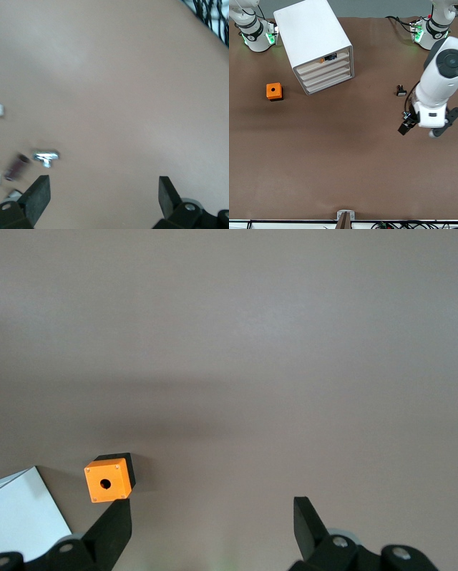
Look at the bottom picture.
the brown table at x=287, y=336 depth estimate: 55.9 cm
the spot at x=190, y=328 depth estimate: 55.4 cm
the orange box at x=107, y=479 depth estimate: 55.3 cm
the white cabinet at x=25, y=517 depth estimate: 53.1 cm
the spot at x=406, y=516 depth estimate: 64.7 cm
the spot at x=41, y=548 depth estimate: 54.3 cm
